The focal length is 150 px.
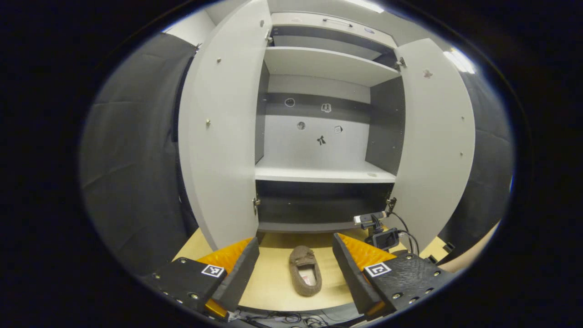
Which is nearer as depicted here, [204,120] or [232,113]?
[204,120]

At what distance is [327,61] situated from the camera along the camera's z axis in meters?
0.386

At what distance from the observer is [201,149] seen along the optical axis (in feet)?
0.450

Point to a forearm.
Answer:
(471, 253)

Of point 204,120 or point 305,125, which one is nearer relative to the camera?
point 204,120

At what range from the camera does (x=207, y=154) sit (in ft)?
0.490

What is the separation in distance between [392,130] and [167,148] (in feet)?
4.031

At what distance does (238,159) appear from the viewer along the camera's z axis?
10.42 inches

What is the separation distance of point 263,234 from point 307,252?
19.6cm

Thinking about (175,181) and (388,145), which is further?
(175,181)

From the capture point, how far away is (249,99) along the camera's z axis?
0.929 ft

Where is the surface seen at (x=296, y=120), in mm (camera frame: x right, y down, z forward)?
(22, -218, 585)

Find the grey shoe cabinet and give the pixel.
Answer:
[319,173]

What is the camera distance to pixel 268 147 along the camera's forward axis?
0.616 metres

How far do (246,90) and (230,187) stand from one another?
8.62 inches

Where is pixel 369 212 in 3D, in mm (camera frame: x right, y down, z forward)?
(301, 204, 481)

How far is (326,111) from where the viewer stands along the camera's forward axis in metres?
0.574

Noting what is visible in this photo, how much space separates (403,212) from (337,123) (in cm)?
47.7

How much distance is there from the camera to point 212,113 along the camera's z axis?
148 millimetres
